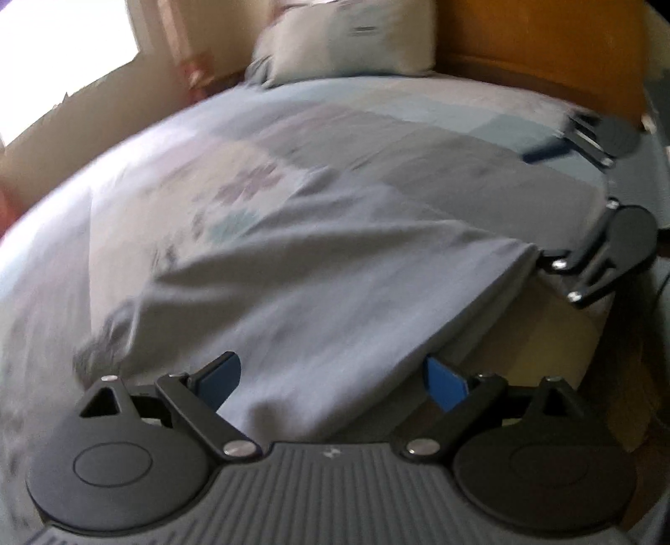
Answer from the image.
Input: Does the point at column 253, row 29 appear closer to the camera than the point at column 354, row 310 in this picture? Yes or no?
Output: No
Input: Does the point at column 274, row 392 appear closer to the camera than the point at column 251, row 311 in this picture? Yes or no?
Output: Yes
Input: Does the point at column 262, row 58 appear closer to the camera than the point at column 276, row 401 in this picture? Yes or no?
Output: No
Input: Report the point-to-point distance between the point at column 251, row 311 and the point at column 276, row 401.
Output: It's about 6.7cm.
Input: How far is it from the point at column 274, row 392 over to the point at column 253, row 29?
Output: They're about 230.7cm apart.
